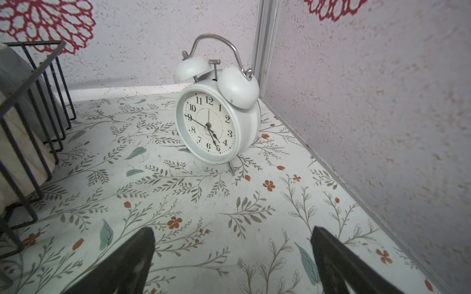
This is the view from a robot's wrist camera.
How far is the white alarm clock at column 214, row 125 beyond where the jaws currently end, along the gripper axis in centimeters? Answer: 14.0 centimetres
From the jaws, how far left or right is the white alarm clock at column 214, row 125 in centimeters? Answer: 2.6 centimetres left
